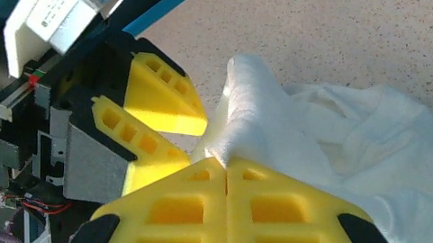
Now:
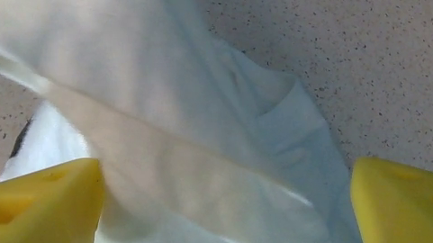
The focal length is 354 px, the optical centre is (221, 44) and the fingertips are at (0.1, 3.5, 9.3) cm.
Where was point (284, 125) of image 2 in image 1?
[387, 123]
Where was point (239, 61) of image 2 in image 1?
[336, 92]
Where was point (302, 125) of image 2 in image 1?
[402, 117]
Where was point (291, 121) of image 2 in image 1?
[391, 118]
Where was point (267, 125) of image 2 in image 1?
[372, 128]
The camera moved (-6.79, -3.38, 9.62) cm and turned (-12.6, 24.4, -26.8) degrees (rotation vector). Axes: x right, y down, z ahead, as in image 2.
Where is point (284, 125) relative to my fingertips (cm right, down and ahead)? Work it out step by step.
Same point in image 1: (387, 123)
Lens distortion: small
With the camera's turn undone = (387, 123) rotated by (12.6, -24.4, 26.8) degrees = (198, 68)
Shift in x = 198 − 284 = -86 px
Pixels from centre = 198 − 221 = -23 px
Depth = (focal length × move right − pixels from centre × move ahead) ÷ shift = (354 × (-6.79) − (-23) × 9.62) ÷ (-86) = (-2403.66 − (-221.26)) ÷ (-86) = -2182.4 ÷ (-86) = 25.4 cm
Right of the camera = (x − centre x) × depth ÷ focal length = (284 − 221) × 25.4 ÷ 354 = 4.5 cm
Down from the camera = (y − centre y) × depth ÷ focal length = (125 − 44) × 25.4 ÷ 354 = 5.8 cm
From the fingertips = (right, down, depth) − fingertips = (4.5, 5.8, 25.4) − (0.1, 3.5, 9.3) = (4.4, 2.3, 16.1) cm
Is that point where the fingertips would close? no
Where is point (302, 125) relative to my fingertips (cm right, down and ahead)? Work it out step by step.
Same point in image 1: (402, 117)
Lens distortion: small
With the camera's turn undone = (402, 117) rotated by (12.6, -24.4, 26.8) degrees = (211, 68)
Shift in x = 211 − 302 = -91 px
Pixels from centre = 211 − 221 = -10 px
Depth = (focal length × move right − pixels from centre × move ahead) ÷ shift = (354 × (-6.79) − (-10) × 9.62) ÷ (-91) = (-2403.66 − (-96.2)) ÷ (-91) = -2307.46 ÷ (-91) = 25.4 cm
Right of the camera = (x − centre x) × depth ÷ focal length = (302 − 221) × 25.4 ÷ 354 = 5.8 cm
Down from the camera = (y − centre y) × depth ÷ focal length = (125 − 44) × 25.4 ÷ 354 = 5.8 cm
From the fingertips = (right, down, depth) − fingertips = (5.8, 5.8, 25.4) − (0.1, 3.5, 9.3) = (5.7, 2.3, 16.1) cm
Is that point where the fingertips would close? no
